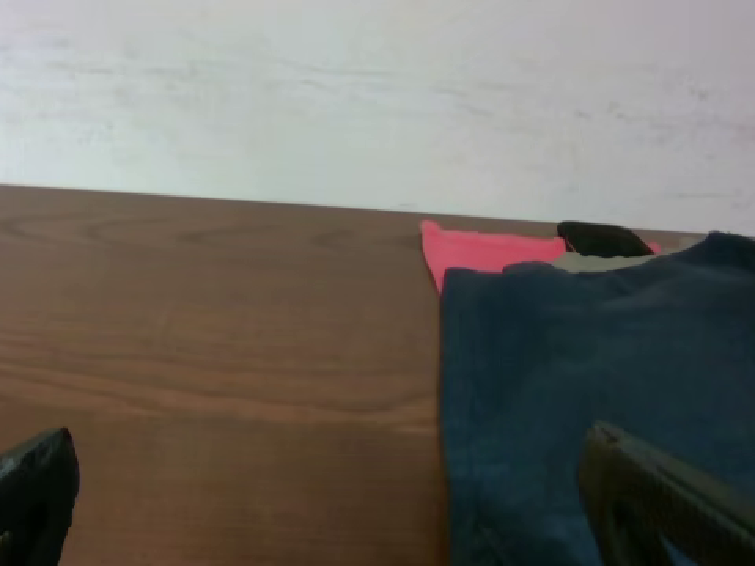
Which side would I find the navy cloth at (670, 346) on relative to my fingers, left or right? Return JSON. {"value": "right"}
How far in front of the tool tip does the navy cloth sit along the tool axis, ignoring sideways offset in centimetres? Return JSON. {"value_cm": 20.0}
